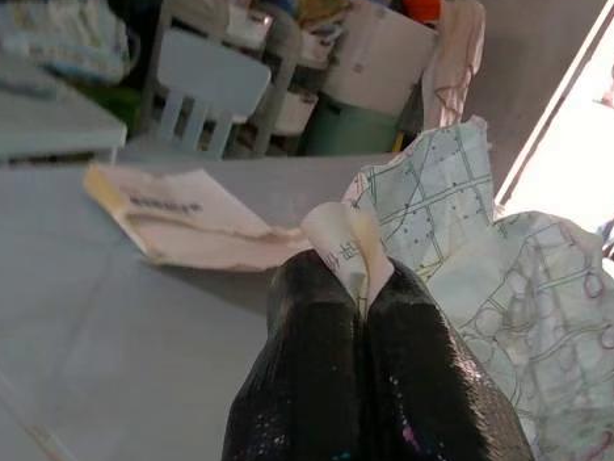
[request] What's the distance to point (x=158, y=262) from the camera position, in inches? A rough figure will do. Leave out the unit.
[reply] 11
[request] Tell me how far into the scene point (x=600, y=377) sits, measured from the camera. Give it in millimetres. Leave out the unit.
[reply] 133
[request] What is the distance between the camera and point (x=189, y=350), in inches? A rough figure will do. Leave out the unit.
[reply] 9
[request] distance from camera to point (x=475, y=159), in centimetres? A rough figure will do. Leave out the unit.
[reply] 13
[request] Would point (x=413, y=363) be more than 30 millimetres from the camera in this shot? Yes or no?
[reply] yes
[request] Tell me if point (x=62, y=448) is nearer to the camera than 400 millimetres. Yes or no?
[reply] yes
